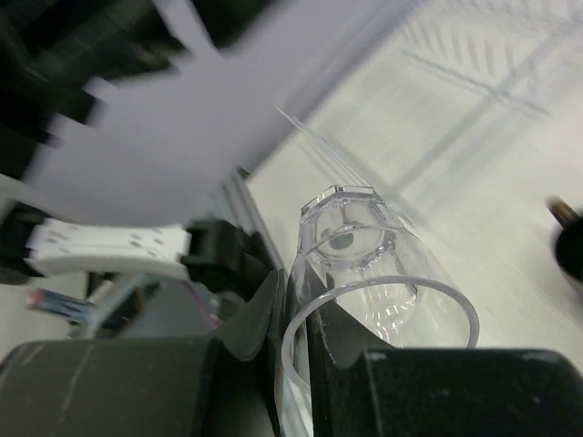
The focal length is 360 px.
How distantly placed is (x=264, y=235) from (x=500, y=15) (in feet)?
1.623

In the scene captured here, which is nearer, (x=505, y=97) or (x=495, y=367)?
(x=495, y=367)

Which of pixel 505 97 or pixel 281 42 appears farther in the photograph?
pixel 281 42

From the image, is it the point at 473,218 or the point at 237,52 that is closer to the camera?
the point at 473,218

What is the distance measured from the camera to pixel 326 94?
0.712 meters

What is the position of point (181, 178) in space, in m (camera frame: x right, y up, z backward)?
(-0.240, 0.093, -0.735)

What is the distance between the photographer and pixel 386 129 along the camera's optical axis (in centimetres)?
56.5

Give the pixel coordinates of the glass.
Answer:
(373, 273)

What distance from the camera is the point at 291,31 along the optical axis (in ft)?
2.053

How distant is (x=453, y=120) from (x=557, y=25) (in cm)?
16.7

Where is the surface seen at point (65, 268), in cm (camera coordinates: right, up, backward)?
(-31.0, -5.8, -47.0)

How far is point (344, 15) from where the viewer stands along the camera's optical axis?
2.095 feet

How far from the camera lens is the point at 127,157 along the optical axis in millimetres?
667

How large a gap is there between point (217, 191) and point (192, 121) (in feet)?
0.557

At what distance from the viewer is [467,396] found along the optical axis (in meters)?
0.031

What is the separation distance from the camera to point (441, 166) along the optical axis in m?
0.473

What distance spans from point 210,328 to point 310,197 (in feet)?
0.920

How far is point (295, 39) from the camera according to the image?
2.087ft
